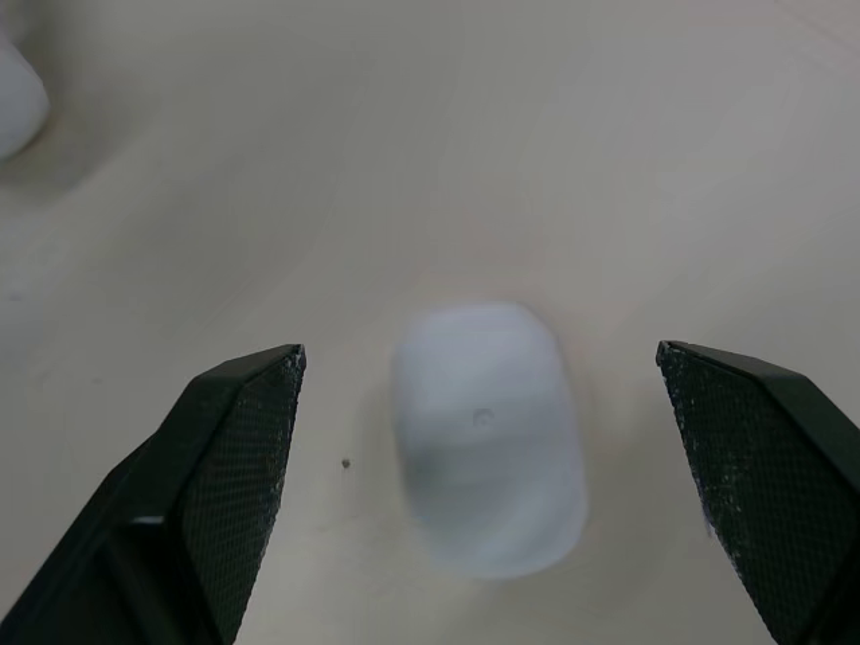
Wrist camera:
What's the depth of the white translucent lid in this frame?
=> 4.6 in
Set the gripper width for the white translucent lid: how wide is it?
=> 1.5 in
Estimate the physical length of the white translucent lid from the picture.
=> 2.4 in
